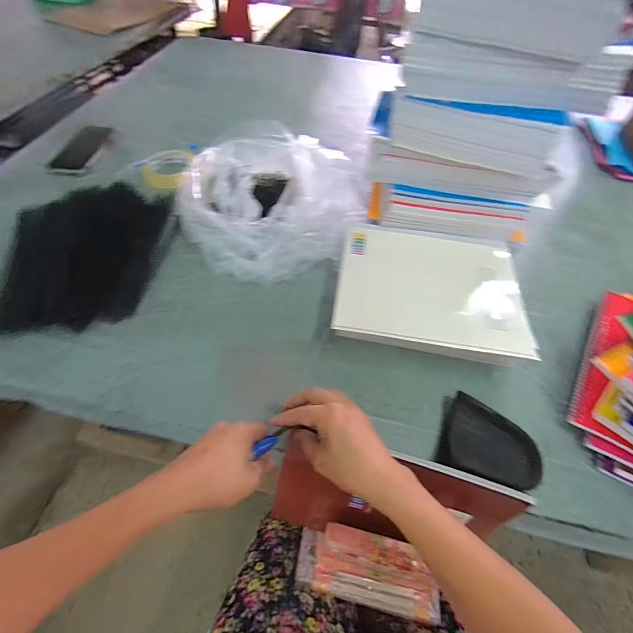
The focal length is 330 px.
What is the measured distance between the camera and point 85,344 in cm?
45.1

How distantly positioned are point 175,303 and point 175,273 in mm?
58

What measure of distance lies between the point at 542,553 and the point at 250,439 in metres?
1.20

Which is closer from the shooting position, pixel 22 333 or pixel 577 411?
pixel 577 411

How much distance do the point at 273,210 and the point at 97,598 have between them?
114.1 cm

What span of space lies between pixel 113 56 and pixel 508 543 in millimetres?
2740

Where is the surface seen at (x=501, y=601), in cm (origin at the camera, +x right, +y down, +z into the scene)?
(13.5, 20.9, 24.3)

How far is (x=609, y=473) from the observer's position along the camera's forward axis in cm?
38.3

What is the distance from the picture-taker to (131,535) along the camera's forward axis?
0.23 m

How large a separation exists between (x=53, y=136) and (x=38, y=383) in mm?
645

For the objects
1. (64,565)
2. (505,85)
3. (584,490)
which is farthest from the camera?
(505,85)

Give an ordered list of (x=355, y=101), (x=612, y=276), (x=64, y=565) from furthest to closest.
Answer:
(x=355, y=101) > (x=612, y=276) > (x=64, y=565)

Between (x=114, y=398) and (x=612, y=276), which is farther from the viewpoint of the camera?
(x=612, y=276)

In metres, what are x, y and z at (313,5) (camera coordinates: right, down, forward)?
(-0.018, -1.704, 1.819)

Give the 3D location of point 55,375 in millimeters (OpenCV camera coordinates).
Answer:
(-338, 76, 430)

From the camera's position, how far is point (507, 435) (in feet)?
1.25

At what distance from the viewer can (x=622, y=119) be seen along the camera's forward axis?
0.88 meters

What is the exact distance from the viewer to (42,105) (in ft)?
4.12

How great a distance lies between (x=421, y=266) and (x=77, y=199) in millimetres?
596

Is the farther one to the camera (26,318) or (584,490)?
(26,318)

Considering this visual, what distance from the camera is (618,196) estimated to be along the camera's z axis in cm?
73.6

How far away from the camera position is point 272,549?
1.492 ft

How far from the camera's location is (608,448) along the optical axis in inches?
15.23
